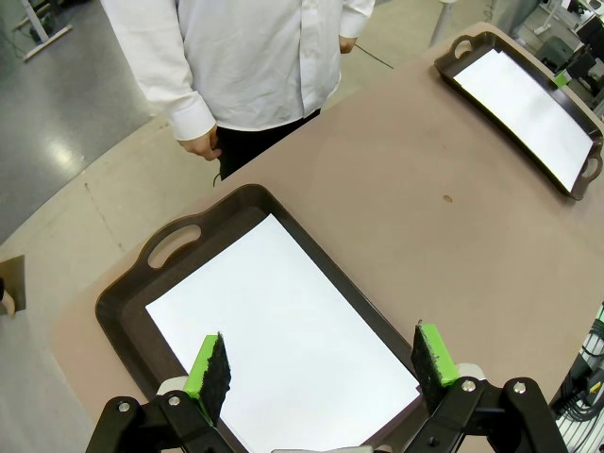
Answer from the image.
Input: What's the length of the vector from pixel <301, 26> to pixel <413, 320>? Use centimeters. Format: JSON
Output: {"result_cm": 47.9}
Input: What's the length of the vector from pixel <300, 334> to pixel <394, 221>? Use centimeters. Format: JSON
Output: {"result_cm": 20.6}
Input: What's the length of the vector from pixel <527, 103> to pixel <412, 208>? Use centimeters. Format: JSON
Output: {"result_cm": 41.2}
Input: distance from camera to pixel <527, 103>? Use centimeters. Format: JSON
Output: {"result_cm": 58.3}
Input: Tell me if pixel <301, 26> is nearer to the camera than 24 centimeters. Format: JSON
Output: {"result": false}
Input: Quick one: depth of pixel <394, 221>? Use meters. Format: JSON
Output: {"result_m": 0.474}
